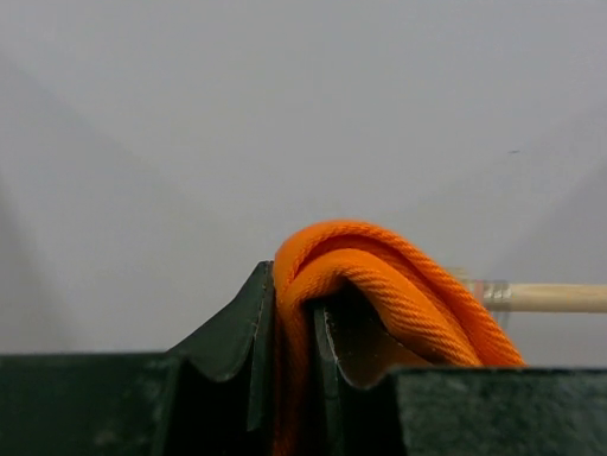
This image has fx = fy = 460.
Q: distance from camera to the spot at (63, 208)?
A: Depth: 0.614 m.
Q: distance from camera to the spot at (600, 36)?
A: Depth: 0.667 m.
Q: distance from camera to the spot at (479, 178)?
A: Depth: 0.684 m.
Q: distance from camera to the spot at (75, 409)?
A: Depth: 0.032 m.
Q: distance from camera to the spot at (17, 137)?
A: Depth: 0.590 m.
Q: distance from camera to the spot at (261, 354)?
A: Depth: 0.079 m.
